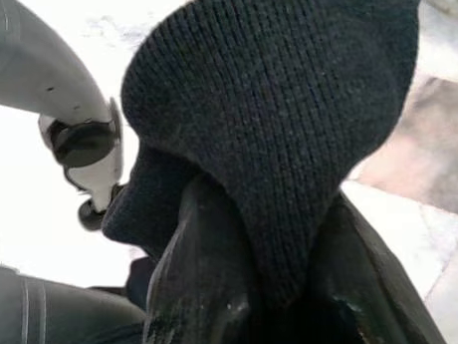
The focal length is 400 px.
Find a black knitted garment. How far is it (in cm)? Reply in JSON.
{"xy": [272, 83], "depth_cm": 6.0}
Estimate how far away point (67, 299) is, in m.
0.305
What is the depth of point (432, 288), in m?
0.712
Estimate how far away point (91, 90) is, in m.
0.437
